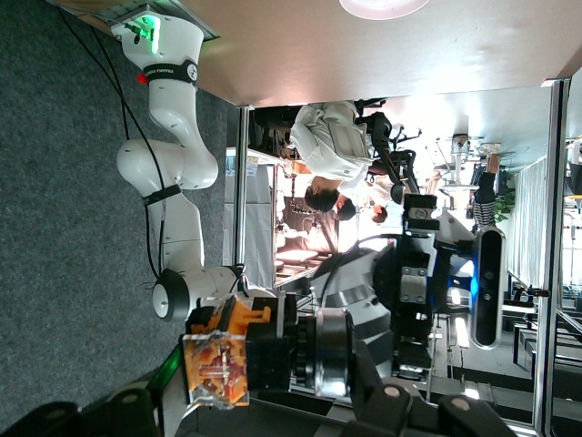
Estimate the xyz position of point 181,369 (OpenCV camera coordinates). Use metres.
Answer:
(-0.044, 0.058, 0.138)

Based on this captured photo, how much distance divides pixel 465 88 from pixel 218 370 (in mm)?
1381

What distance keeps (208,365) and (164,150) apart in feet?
2.240

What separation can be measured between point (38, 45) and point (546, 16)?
1.139 metres

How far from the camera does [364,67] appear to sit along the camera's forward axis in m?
1.088

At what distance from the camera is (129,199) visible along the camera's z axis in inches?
41.32

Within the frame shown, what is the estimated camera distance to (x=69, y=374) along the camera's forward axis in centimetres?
90.8

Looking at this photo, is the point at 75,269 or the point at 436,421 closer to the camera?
the point at 436,421

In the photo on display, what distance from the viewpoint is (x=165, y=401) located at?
121mm

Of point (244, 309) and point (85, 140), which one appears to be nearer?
point (244, 309)

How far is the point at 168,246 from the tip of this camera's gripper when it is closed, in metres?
0.557

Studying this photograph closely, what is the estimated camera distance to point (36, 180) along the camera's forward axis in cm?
80.2

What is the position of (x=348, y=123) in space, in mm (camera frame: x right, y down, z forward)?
(372, -670, 2384)

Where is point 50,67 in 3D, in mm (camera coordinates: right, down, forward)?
(-565, -359, 811)

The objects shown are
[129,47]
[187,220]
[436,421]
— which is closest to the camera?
[436,421]

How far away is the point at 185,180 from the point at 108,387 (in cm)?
68.8

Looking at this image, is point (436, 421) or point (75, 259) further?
point (75, 259)

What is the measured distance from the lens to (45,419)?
98mm

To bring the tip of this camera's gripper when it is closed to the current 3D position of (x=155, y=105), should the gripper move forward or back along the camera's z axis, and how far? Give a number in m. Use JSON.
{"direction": "forward", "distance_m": 0.613}

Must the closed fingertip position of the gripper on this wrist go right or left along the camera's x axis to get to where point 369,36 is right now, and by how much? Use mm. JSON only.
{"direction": "right", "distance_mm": 204}

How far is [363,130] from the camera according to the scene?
258.8 centimetres

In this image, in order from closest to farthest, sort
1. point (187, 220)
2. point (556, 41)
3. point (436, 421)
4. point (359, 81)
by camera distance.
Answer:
point (436, 421) → point (187, 220) → point (556, 41) → point (359, 81)

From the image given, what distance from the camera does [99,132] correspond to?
94.1 cm

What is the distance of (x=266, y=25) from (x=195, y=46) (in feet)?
0.595

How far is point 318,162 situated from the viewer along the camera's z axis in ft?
7.451

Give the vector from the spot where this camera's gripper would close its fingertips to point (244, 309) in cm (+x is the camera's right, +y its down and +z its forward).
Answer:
(-1.0, -2.7, -2.0)

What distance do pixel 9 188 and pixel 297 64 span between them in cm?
81.0
